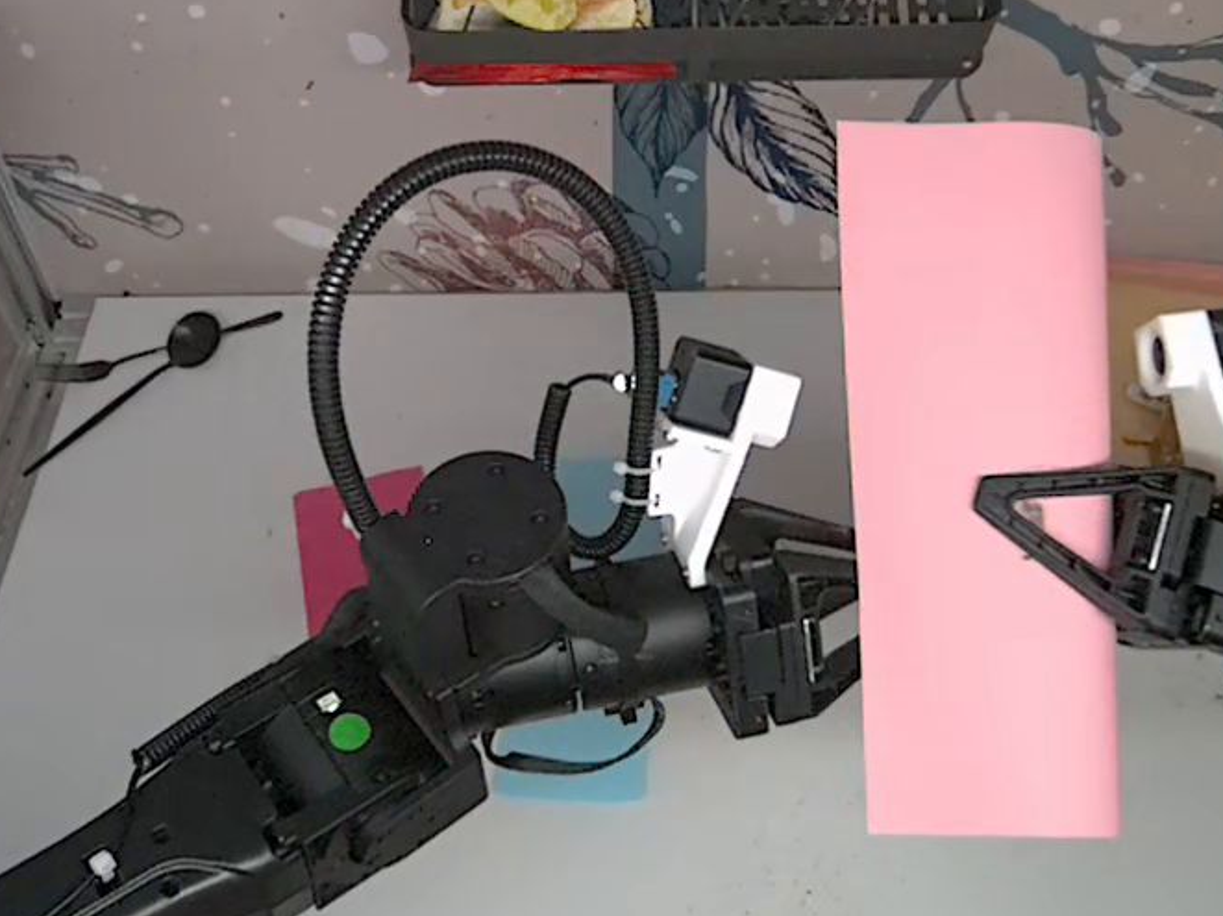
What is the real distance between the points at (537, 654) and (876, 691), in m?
0.13
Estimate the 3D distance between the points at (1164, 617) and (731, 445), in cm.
18.3
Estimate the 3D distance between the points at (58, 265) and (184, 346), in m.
0.16
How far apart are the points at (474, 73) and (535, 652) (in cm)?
53.1
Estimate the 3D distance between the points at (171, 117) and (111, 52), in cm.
6.7
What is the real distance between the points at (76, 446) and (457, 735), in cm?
75.4
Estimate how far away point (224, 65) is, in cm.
110.8
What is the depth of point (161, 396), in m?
1.18
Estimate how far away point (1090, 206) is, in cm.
59.1
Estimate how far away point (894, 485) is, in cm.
55.1
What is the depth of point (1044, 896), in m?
0.87
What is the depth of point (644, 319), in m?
0.50
